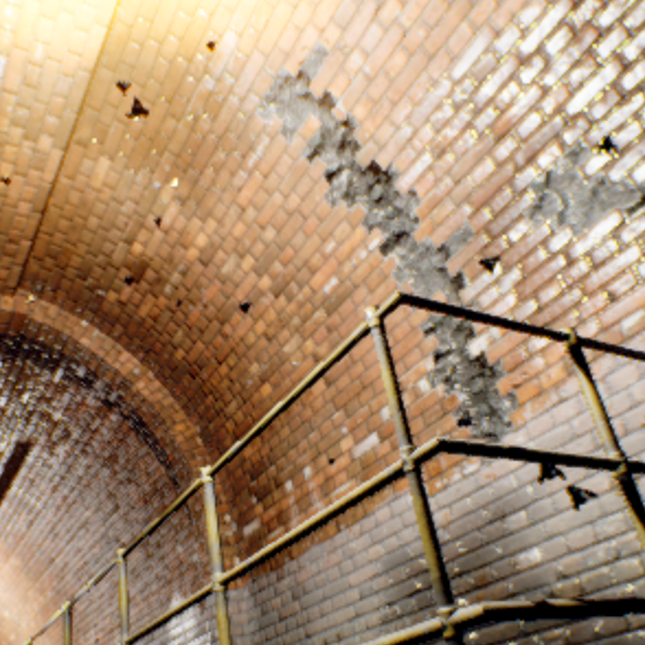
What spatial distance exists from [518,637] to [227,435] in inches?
122

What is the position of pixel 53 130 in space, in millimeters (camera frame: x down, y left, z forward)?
(-1194, 1728, 4540)

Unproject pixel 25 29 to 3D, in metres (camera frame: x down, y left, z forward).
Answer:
(-1.58, 1.65, 3.98)

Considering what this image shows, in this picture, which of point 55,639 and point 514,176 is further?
point 55,639

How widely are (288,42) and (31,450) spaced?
5726mm

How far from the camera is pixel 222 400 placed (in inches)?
225

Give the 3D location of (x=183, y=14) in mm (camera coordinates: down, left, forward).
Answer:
(-1693, 800, 4132)

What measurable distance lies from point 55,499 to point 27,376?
7.29ft

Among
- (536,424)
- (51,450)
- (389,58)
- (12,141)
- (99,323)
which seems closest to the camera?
(536,424)

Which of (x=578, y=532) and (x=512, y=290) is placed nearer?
(x=578, y=532)

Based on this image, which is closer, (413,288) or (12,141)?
(413,288)

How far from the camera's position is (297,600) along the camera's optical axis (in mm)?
4801

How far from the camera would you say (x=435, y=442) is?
76.2 inches

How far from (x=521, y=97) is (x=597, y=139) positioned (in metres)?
0.45

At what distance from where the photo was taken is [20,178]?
479 centimetres

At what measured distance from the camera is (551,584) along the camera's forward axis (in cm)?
317

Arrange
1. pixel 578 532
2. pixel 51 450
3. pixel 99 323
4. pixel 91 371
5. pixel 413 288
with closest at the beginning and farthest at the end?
pixel 578 532, pixel 413 288, pixel 99 323, pixel 91 371, pixel 51 450

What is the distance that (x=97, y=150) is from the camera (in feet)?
15.8

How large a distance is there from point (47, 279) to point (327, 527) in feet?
10.2

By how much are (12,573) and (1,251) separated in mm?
7038

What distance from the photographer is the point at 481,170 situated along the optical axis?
12.4ft

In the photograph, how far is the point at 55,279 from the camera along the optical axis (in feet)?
18.9

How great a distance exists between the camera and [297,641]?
472 centimetres
